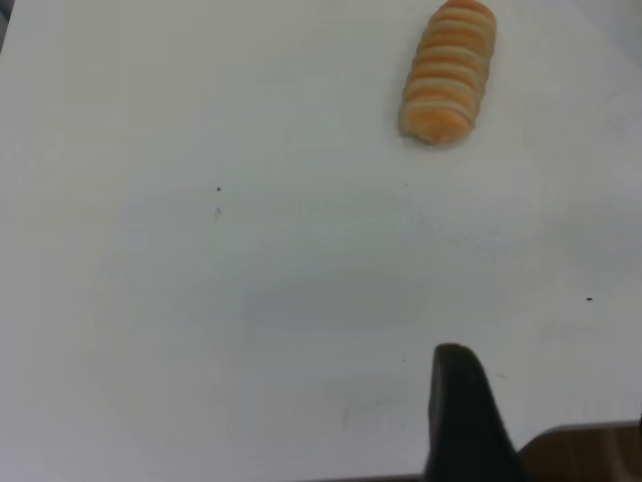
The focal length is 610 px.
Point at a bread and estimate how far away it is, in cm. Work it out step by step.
Position in the image: (444, 90)
Endpoints: (414, 59), (486, 82)
Span in pixels = sqrt((486 - 414)**2 + (82 - 59)**2) = 76 px
Real span ~ 6.4 cm
Depth = focal length * real span / span in pixels = 610 * 6.4 / 76 = 51.4 cm
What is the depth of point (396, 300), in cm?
45.7
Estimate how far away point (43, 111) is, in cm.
55.1
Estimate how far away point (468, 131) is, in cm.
50.2
